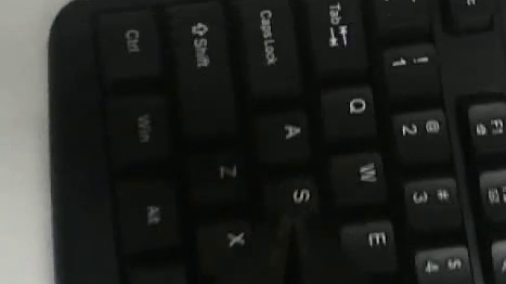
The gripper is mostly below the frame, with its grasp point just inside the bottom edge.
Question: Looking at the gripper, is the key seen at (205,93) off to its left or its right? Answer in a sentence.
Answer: To reach the key seen at (205,93), the hand has to go left.

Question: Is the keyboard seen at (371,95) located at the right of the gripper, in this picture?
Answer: Yes

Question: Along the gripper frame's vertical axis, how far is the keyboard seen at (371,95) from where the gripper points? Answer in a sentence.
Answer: The up/down offset of the keyboard seen at (371,95) from the tool axis, in the tool frame, is 0.031 meters up.

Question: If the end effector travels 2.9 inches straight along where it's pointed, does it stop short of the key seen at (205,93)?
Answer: No

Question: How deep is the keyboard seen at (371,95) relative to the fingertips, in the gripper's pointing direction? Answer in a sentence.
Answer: The axial distance from the jaws to the keyboard seen at (371,95) is 0.040 meters.

